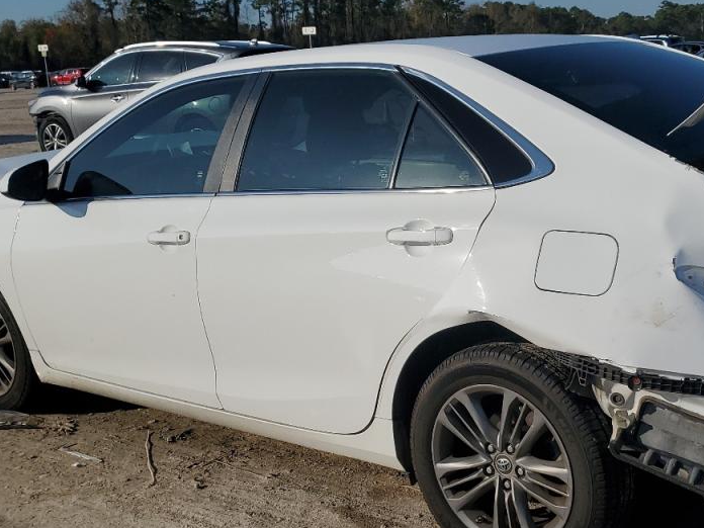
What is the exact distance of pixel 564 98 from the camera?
3538 millimetres

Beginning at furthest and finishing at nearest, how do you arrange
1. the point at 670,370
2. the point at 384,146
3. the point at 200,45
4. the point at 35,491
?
the point at 200,45 > the point at 35,491 > the point at 384,146 > the point at 670,370

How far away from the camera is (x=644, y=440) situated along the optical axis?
3024 millimetres

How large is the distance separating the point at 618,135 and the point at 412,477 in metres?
1.56

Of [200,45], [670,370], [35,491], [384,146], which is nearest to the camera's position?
[670,370]

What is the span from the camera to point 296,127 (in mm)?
4140

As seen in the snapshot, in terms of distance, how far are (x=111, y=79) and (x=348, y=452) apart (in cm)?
1342

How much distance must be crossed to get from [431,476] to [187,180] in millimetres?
1677

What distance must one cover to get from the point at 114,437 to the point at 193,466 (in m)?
0.63

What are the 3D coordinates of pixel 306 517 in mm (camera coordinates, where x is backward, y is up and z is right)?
(-4060, -987, -174)

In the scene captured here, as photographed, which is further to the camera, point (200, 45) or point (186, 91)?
point (200, 45)

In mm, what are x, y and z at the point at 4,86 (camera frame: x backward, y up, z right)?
(-76676, 12466, -24407)

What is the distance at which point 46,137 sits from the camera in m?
16.8

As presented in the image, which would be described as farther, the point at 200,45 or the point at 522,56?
the point at 200,45

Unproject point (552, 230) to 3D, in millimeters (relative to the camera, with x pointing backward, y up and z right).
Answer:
(-3231, 106, 626)

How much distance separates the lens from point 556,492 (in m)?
3.28

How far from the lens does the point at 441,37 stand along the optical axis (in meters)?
4.52

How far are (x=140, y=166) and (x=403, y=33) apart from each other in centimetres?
6679

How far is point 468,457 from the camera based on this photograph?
3.51 metres

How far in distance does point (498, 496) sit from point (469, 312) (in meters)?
0.64

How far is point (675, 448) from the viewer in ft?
9.76

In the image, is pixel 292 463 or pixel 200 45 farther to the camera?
pixel 200 45

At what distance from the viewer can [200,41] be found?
1582 cm
